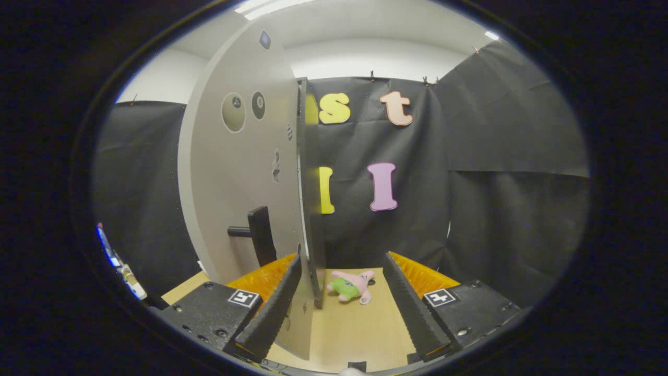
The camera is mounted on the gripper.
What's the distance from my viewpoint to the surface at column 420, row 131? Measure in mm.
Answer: around 847 mm
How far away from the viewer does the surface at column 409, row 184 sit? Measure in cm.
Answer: around 89.6 cm
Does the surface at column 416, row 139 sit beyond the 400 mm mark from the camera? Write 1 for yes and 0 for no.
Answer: 1
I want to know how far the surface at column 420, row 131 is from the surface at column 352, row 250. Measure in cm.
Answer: around 89.9 cm
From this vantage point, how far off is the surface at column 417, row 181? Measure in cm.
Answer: around 89.0 cm
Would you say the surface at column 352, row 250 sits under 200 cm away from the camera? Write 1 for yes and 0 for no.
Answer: 1
